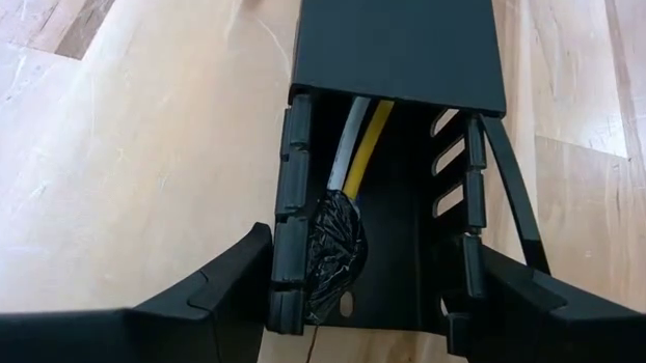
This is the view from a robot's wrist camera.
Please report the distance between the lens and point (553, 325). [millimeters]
56 millimetres.
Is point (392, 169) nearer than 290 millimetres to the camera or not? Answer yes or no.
Yes.
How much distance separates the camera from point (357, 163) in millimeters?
103 millimetres.
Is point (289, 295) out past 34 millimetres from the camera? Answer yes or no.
Yes.
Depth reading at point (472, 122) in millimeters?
91 millimetres.
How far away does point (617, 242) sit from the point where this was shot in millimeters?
138 millimetres.
